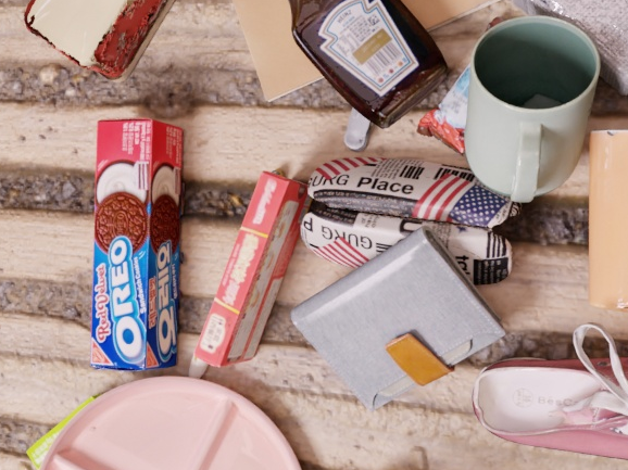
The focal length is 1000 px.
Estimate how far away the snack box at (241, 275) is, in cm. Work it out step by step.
Endpoints: (273, 172), (198, 377)
Real size ≈ 17.1 cm
Size in pixels = √((273 − 198)² + (377 − 172)²) = 218 px
Depth = focal length × real size ÷ size in pixels = 1000 × 17.1 ÷ 218 = 78.4 cm
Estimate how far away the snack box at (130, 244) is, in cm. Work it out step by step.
Endpoints: (140, 118), (134, 370)
Real size ≈ 21.0 cm
Size in pixels = √((140 − 134)² + (370 − 118)²) = 252 px
Depth = focal length × real size ÷ size in pixels = 1000 × 21.0 ÷ 252 = 83.3 cm
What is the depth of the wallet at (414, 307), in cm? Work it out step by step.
Endpoints: (328, 366), (468, 278)
Real size ≈ 12.2 cm
Size in pixels = √((468 − 328)² + (366 − 278)²) = 165 px
Depth = focal length × real size ÷ size in pixels = 1000 × 12.2 ÷ 165 = 73.9 cm
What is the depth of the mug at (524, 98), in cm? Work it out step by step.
Endpoints: (527, 16), (527, 202)
Real size ≈ 12.7 cm
Size in pixels = 202 − 16 = 186 px
Depth = focal length × real size ÷ size in pixels = 1000 × 12.7 ÷ 186 = 68.3 cm
